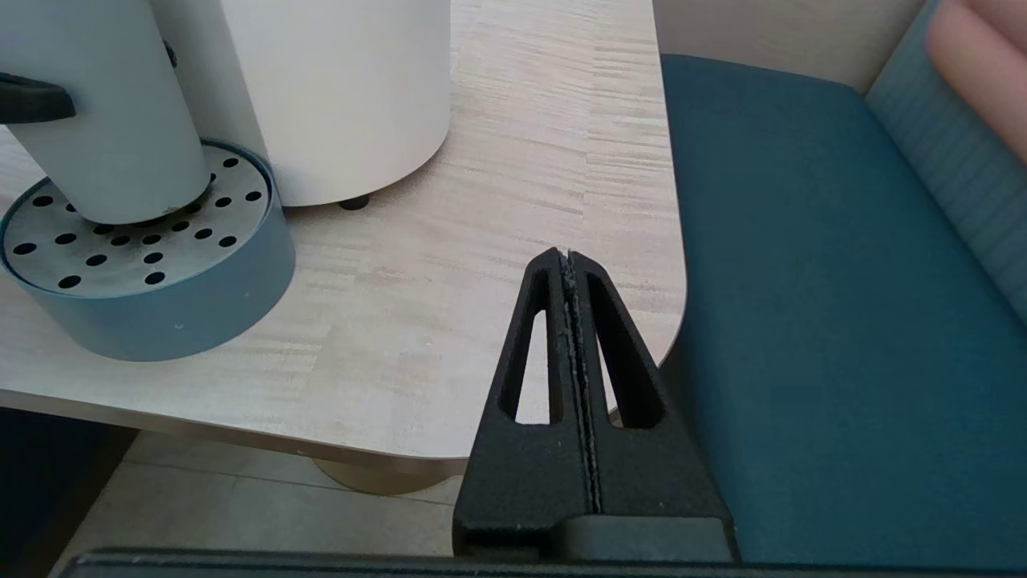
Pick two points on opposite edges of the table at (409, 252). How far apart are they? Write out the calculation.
Actual size ≈ 42.0 cm
Endpoints: (82, 416), (667, 125)
Size in pixels = √((667 - 82)² + (416 - 125)²) = 653 px
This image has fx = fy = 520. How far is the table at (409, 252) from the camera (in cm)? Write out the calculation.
Depth = focal length × actual size / size in pixels = 520 × 42.0 / 653 = 33.4 cm
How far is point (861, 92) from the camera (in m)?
1.21
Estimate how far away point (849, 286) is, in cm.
72.7
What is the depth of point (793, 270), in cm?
74.3
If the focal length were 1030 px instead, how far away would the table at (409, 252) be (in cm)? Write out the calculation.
Depth = focal length × actual size / size in pixels = 1030 × 42.0 / 653 = 66.2 cm
